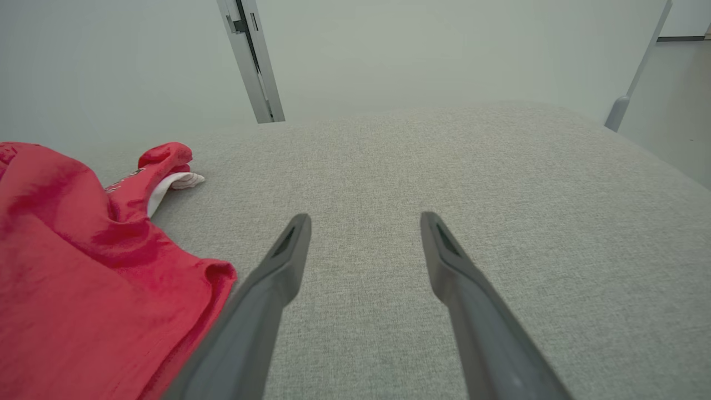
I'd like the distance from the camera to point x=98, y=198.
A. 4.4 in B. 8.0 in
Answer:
B
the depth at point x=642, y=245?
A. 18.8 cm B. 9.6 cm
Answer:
A
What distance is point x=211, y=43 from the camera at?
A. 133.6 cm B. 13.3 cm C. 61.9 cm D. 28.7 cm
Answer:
C
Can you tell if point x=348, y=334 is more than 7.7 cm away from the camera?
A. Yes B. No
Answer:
A
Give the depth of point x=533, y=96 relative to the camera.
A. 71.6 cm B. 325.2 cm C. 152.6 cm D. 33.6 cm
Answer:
A
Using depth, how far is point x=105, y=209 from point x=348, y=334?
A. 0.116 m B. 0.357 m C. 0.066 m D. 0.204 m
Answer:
D
